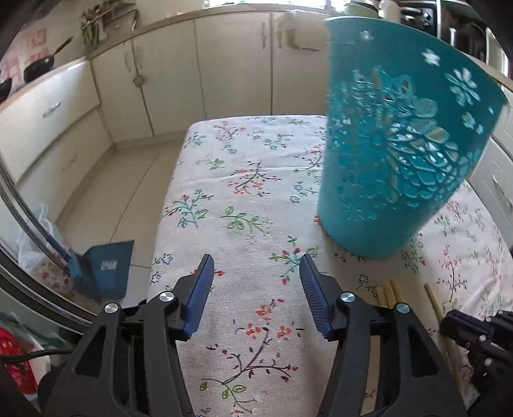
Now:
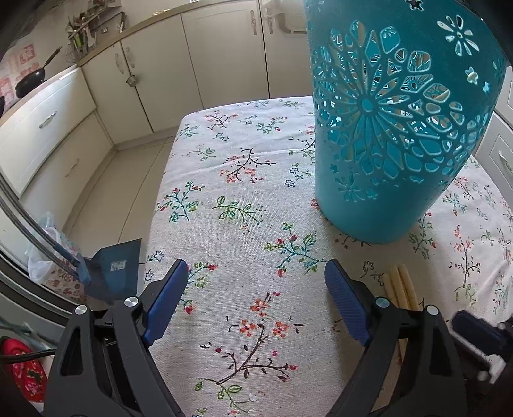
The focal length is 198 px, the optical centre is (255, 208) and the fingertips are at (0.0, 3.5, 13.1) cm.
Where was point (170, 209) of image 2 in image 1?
[178, 214]
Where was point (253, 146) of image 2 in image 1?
[260, 161]
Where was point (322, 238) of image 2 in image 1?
[322, 252]
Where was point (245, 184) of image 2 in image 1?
[253, 197]
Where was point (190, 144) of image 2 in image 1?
[199, 153]
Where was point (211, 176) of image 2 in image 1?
[220, 187]
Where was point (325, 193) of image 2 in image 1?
[329, 211]
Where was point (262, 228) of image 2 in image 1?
[268, 239]
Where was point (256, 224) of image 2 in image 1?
[263, 236]
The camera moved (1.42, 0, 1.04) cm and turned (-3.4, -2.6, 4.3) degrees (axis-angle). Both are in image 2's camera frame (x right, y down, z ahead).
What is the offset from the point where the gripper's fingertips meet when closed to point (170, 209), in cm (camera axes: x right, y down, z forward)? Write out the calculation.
In image 1: (178, 214)
Lens distortion: too large to triangulate
Depth ≈ 16.7 cm
Right of the camera ≈ -7.7 cm
Down from the camera ≈ 0.1 cm
From the fingertips = (right, down, depth) - fingertips = (-7.7, 0.1, 16.7) - (0.0, 3.5, 13.1) = (-7.7, -3.4, 3.6) cm
Between the fingers? no
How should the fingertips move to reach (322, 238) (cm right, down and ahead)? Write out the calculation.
In image 1: (322, 252)
Lens distortion: too large to triangulate
Depth ≈ 13.9 cm
Right of the camera ≈ 4.9 cm
Down from the camera ≈ 2.2 cm
From the fingertips = (right, down, depth) - fingertips = (4.9, 2.2, 13.9) - (0.0, 3.5, 13.1) = (4.9, -1.3, 0.8) cm
Between the fingers? maybe
